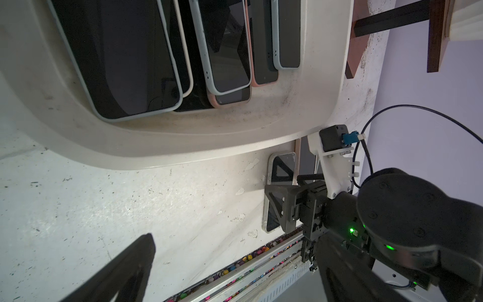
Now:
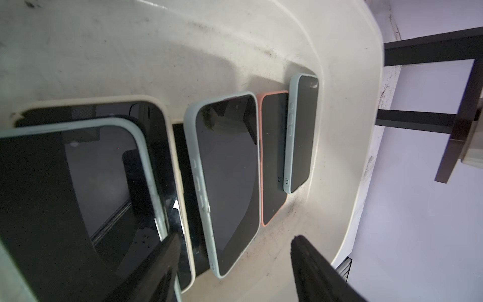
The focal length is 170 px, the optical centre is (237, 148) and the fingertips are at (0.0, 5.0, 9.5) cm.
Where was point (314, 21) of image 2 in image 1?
out of view
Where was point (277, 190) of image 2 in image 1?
[268, 68]
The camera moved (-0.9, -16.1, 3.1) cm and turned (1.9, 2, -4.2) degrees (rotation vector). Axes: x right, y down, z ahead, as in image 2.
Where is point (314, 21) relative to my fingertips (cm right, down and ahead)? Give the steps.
Same point in image 1: out of view, so can't triangulate
Depth ≈ 15.9 cm
Right of the camera ≈ 7.2 cm
Down from the camera ≈ -11.2 cm
From the fingertips = (right, down, depth) - fingertips = (7.2, -11.2, 15.9) - (0.0, 5.0, 9.5) = (7.2, -16.2, 6.4) cm
If I closed now, would that point be between the fingertips? no
